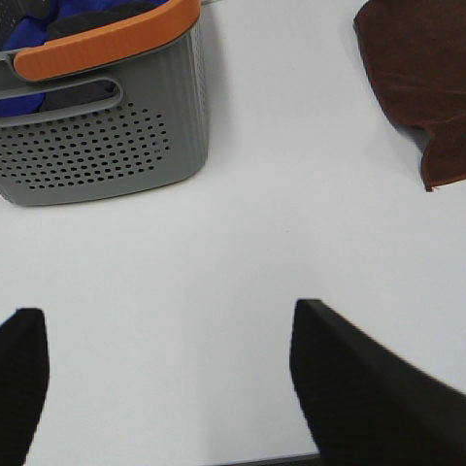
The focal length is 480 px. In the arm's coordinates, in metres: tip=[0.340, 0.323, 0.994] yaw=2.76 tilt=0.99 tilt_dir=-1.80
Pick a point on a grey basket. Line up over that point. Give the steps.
Grey basket: at (139, 140)
Where the gripper would land: below the picture
Gap right in the picture ~ -0.062 m
Gap up in the picture ~ 0.260 m
Picture right, in the arm's axes = (cos(yaw), sin(yaw)) = (cos(2.76), sin(2.76)) = (-0.928, 0.372)
Picture up, in the arm's axes = (-sin(yaw), cos(yaw)) = (-0.372, -0.928)
Move = gap right * picture right + gap up * picture up = -0.062 * (-0.928, 0.372) + 0.260 * (-0.372, -0.928) = (-0.039, -0.264) m
Target = tip + move = (0.340, 0.323) + (-0.039, -0.264) = (0.301, 0.059) m
Length of the move = sqrt((-0.039)**2 + (-0.264)**2) = 0.267 m
Lined up before moving (within 0.02 m)? 0.267 >= 0.02, so no
